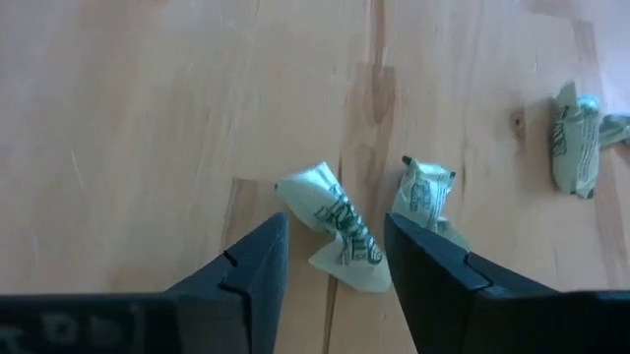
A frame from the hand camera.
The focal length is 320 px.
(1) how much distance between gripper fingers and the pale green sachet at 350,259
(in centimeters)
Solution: Distance is 1.4 cm.
